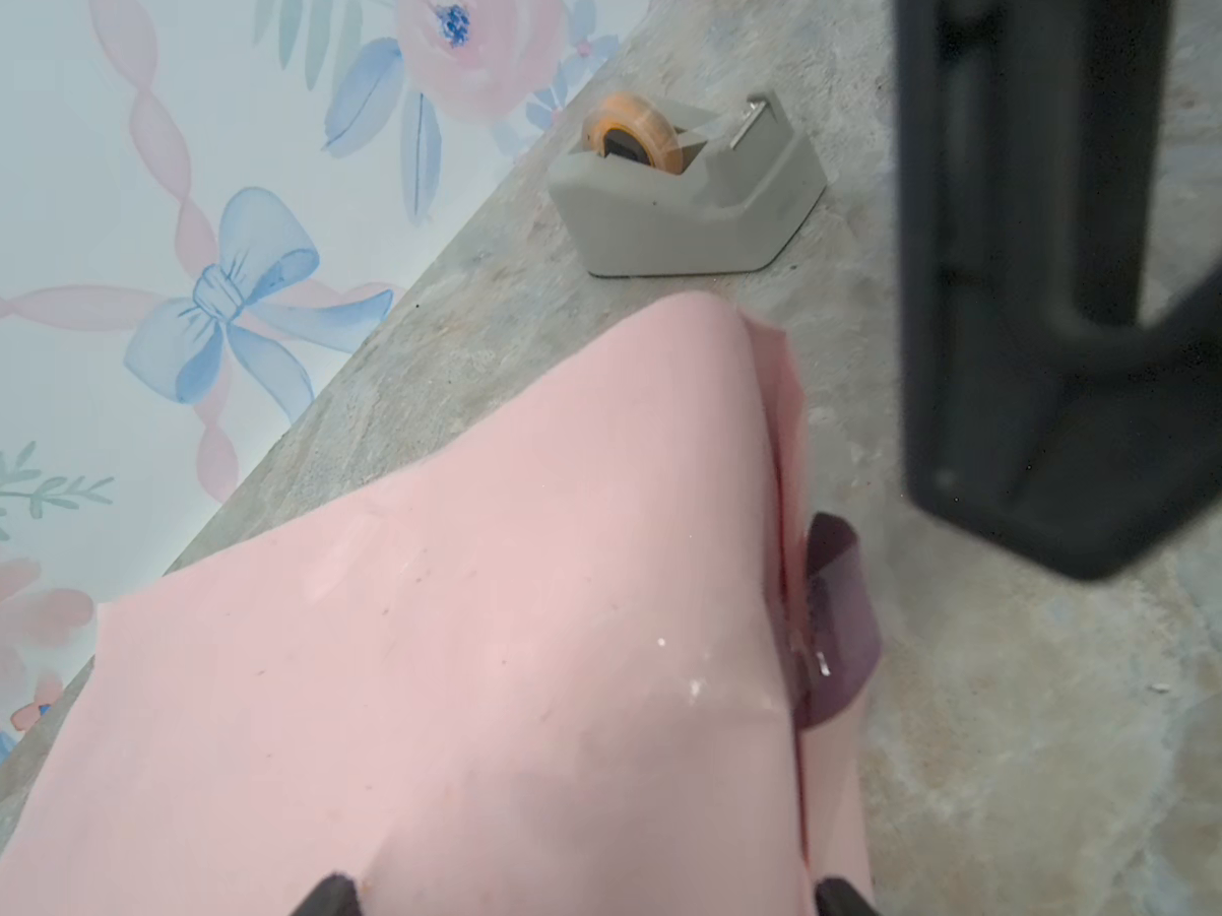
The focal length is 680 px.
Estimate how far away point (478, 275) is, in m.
0.435
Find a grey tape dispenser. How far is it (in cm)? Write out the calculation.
Pixel: (687, 197)
Endpoints: (548, 184), (825, 184)
Size in pixels = 825 - 548 = 277 px
Real size ≈ 12.2 cm
Depth = focal length * real size / size in pixels = 680 * 12.2 / 277 = 29.9 cm
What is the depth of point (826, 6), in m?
0.379
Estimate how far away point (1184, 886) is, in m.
0.113
